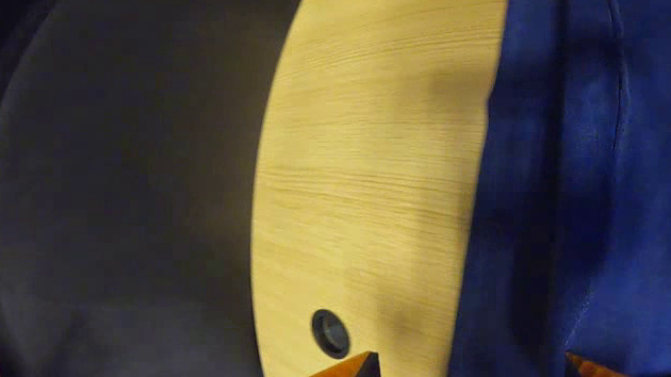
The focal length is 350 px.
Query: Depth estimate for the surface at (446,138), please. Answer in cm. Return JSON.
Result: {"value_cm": 21.5}
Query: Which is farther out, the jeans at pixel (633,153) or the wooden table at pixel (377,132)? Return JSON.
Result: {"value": "wooden table"}
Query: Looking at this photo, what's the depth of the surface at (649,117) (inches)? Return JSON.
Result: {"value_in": 4.2}
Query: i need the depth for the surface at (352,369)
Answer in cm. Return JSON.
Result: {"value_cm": 13.3}
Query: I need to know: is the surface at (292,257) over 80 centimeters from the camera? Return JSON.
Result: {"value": false}
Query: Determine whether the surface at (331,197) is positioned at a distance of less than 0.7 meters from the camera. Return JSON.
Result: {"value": true}
